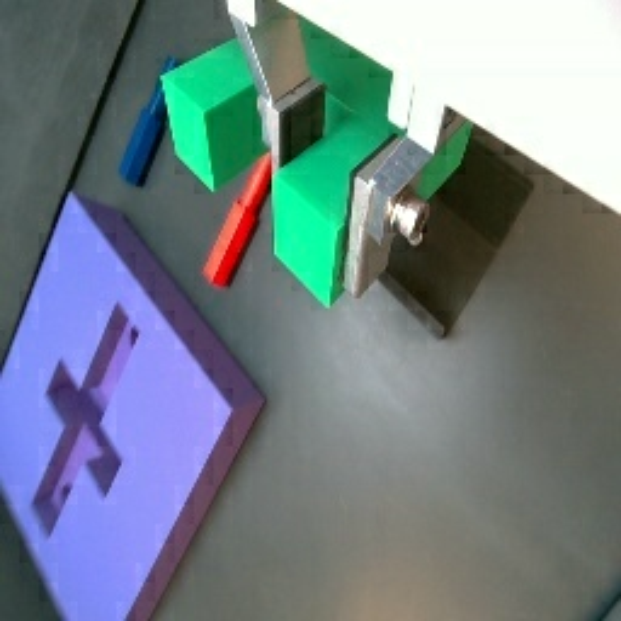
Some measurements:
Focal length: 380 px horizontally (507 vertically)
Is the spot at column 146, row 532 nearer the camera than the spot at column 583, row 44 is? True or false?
false
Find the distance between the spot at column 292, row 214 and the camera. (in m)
0.143 m
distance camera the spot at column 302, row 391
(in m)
0.312 m
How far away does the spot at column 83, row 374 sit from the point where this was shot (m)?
0.339 m
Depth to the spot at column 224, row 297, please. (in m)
0.345 m
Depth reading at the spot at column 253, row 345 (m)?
0.332 m
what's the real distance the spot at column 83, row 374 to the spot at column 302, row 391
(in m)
0.198 m
